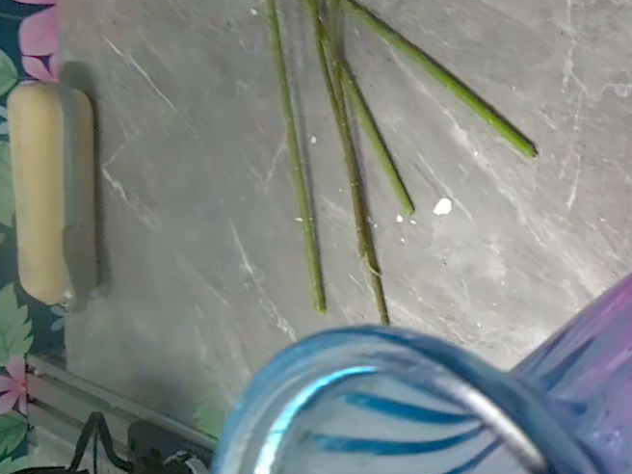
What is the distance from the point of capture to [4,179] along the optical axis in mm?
817

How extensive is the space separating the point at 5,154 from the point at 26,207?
0.12 meters

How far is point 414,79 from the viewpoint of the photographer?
15.52 inches

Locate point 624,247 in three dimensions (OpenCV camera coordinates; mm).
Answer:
(147, 5, 290)

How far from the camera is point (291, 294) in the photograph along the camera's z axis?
0.50 m

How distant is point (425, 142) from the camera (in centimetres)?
39.0

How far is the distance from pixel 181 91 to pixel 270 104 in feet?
0.38

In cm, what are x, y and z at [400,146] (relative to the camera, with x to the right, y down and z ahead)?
(5.2, -5.2, 40.6)

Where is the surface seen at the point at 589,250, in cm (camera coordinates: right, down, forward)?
(13.5, 0.7, 30.6)

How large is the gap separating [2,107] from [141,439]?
0.35 meters

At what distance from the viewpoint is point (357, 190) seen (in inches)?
17.20

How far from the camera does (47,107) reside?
68.3cm

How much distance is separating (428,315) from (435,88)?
5.00 inches

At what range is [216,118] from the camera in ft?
1.83

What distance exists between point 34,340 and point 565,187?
68.5cm

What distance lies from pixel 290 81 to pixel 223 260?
14.9cm

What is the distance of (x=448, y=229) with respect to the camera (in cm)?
38.0

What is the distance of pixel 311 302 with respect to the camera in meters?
0.48
